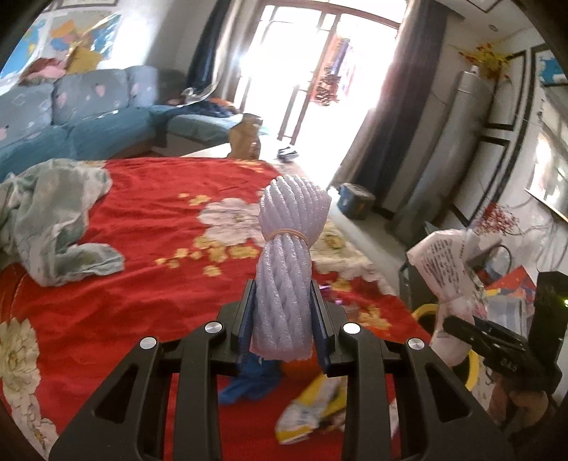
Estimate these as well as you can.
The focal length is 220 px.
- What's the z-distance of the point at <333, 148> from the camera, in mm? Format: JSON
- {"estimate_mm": 2439}
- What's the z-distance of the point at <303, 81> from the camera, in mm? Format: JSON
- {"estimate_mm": 2039}
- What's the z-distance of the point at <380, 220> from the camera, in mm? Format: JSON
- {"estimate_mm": 2079}
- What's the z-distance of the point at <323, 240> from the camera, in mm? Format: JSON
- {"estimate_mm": 415}
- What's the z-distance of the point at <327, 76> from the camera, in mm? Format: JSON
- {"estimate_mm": 2290}
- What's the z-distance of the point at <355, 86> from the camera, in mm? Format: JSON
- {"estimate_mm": 2256}
